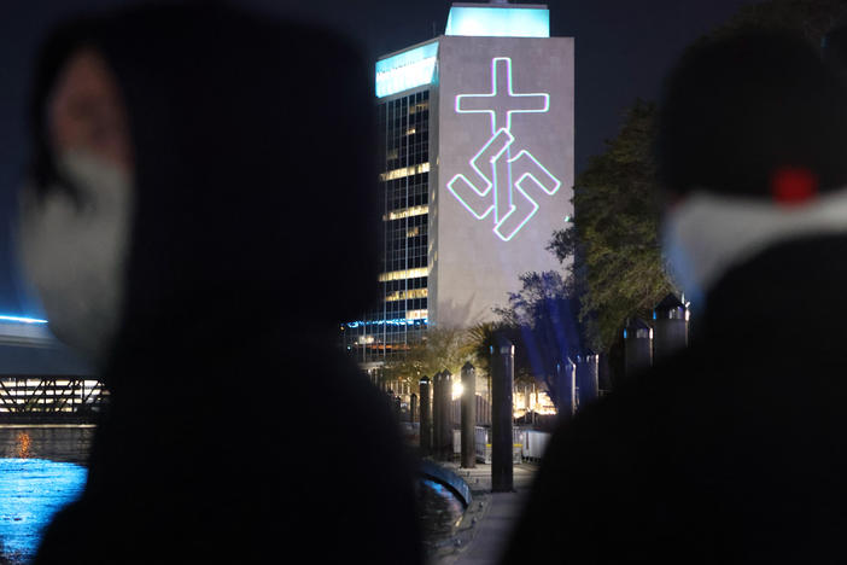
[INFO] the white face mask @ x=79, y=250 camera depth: 111.1 centimeters
